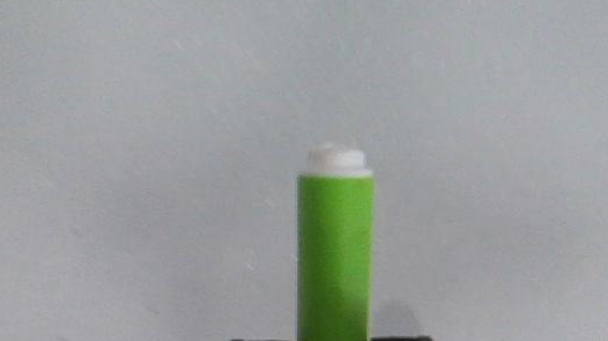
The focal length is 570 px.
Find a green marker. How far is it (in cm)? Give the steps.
Pixel: (334, 186)
Endpoints: (298, 332), (366, 332)
Size in the image = 366 − 298 = 68 px
Real size ≈ 1.3 cm
Distance from the camera = focal length × real size / size in the image = 570 × 1.3 / 68 = 10.9 cm
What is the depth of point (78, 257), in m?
0.196
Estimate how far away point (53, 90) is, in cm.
19.6
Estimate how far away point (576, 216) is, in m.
0.177
